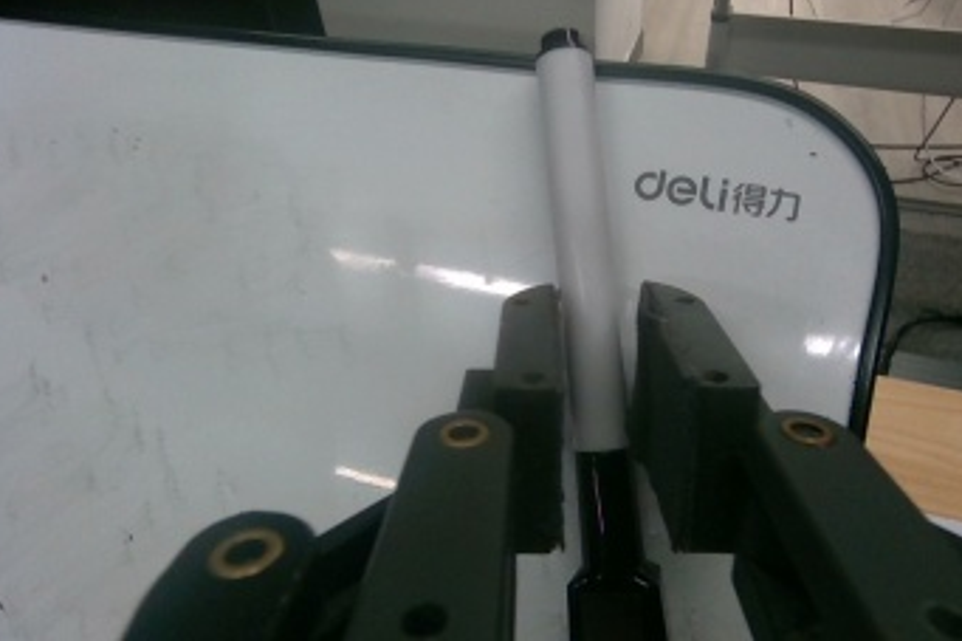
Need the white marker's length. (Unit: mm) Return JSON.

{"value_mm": 67}

